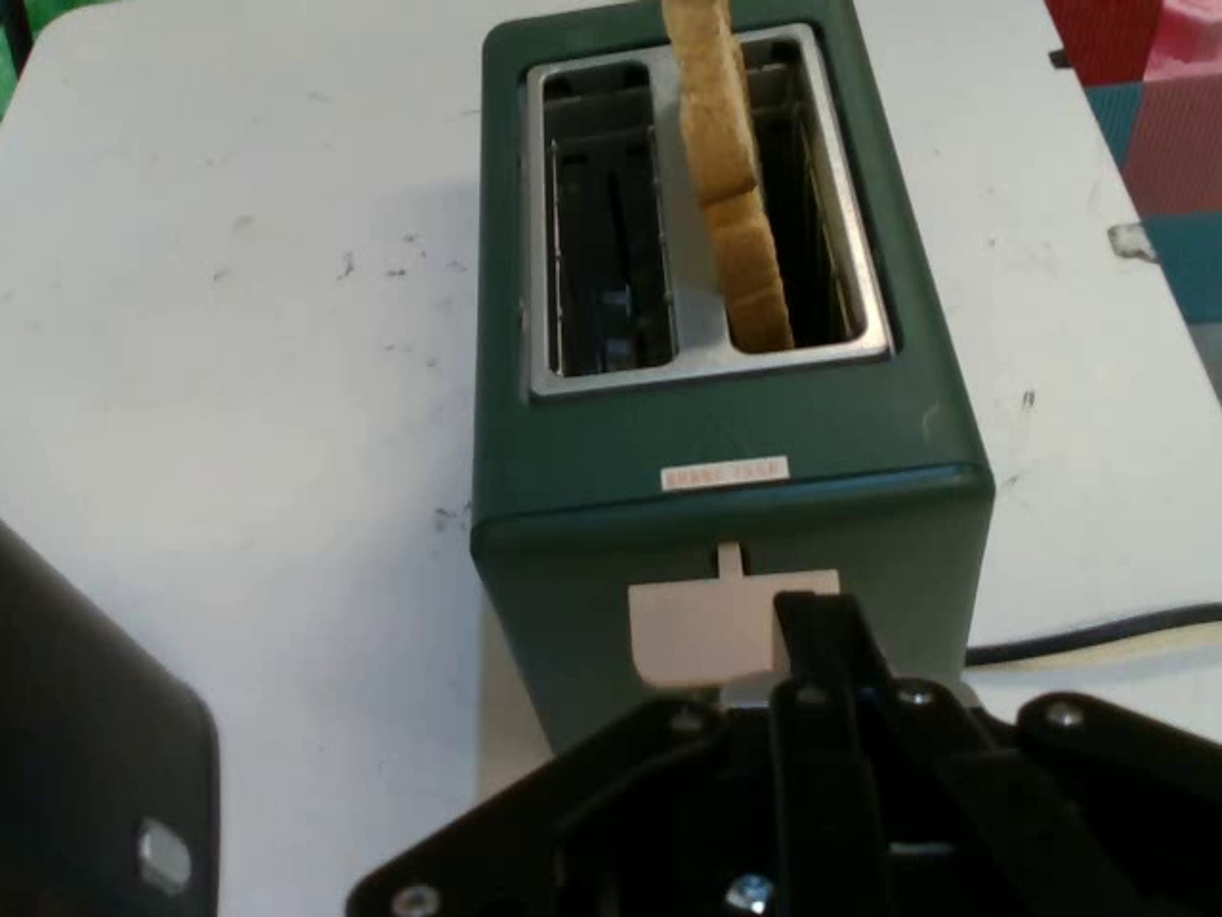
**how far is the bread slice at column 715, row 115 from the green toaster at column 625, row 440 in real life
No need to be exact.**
8cm

